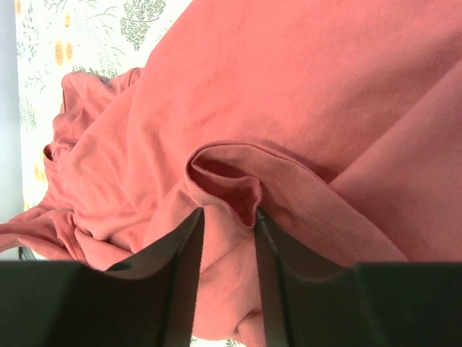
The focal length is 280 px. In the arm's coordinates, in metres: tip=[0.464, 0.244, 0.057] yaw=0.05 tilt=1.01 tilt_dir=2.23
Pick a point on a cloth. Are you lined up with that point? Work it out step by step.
Cloth: at (313, 111)
Going straight down, the gripper lands at: (232, 212)
Offset right in the picture: about 0.032 m
Offset up in the picture: about 0.052 m
Picture right, in the arm's axes = (cos(yaw), sin(yaw)) = (cos(0.05), sin(0.05)) = (0.999, 0.050)
Picture up, in the arm's axes = (-sin(yaw), cos(yaw)) = (-0.050, 0.999)
Move = offset right * picture right + offset up * picture up = 0.032 * (0.999, 0.050) + 0.052 * (-0.050, 0.999) = (0.029, 0.054) m
New position = tip + move = (0.464, 0.244) + (0.029, 0.054) = (0.493, 0.298) m
Distance to move = sqrt(0.029^2 + 0.054^2) = 0.061 m
Lined up (within 0.02 m)? 0.061 >= 0.02, so no
